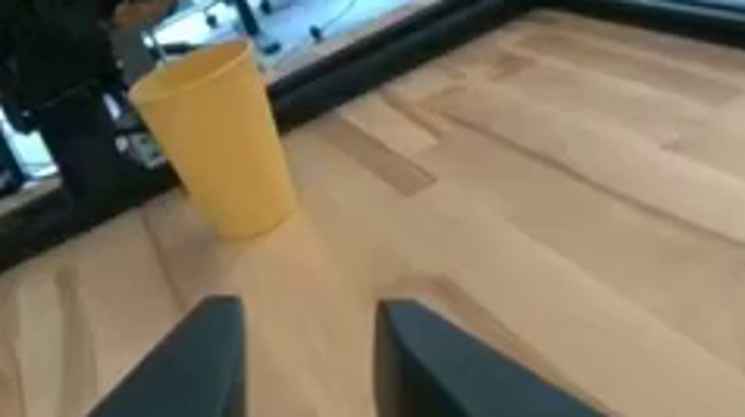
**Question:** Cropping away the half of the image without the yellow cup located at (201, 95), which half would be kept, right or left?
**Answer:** left

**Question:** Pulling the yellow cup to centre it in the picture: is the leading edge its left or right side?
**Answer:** right

